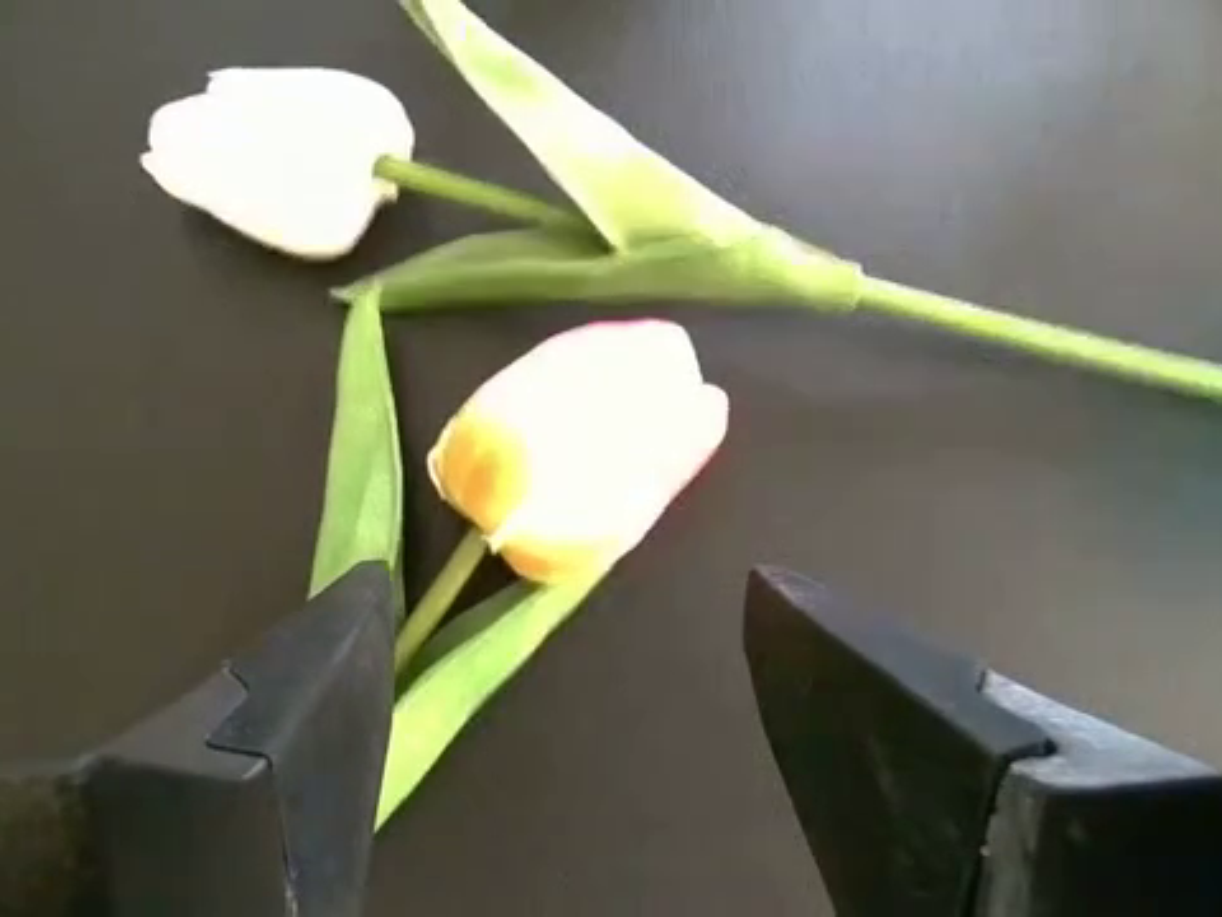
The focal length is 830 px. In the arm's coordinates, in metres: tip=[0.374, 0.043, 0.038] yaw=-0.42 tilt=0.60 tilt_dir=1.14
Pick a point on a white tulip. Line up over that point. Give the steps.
White tulip: pixel (283, 159)
Where the gripper would land: (579, 618)
Offset right in the picture ≈ -0.053 m
Offset up in the picture ≈ 0.078 m
Picture right, in the arm's axes = (cos(yaw), sin(yaw)) = (cos(-0.42), sin(-0.42)) = (0.913, -0.408)
Picture up, in the arm's axes = (-sin(yaw), cos(yaw)) = (0.408, 0.913)
Move = offset right * picture right + offset up * picture up = -0.053 * (0.913, -0.408) + 0.078 * (0.408, 0.913) = (-0.017, 0.093) m
Goal = tip + move = (0.374, 0.043) + (-0.017, 0.093) = (0.357, 0.136) m
Length of the move = sqrt((-0.017)^2 + 0.093^2) = 0.095 m
Lined up already (within 0.02 m)? 0.095 >= 0.02, so no
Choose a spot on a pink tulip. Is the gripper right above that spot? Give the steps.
Pink tulip: pixel (584, 439)
Where the gripper would land: (579, 618)
Offset right in the picture ≈ -0.001 m
Offset up in the picture ≈ 0.025 m
Picture right, in the arm's axes = (cos(yaw), sin(yaw)) = (cos(-0.42), sin(-0.42)) = (0.913, -0.408)
Picture up, in the arm's axes = (-sin(yaw), cos(yaw)) = (0.408, 0.913)
Move = offset right * picture right + offset up * picture up = -0.001 * (0.913, -0.408) + 0.025 * (0.408, 0.913) = (0.009, 0.023) m
Goal = tip + move = (0.374, 0.043) + (0.009, 0.023) = (0.383, 0.066) m
Length of the move = sqrt(0.009^2 + 0.023^2) = 0.025 m
Lined up (within 0.02 m)? 0.025 >= 0.02, so no
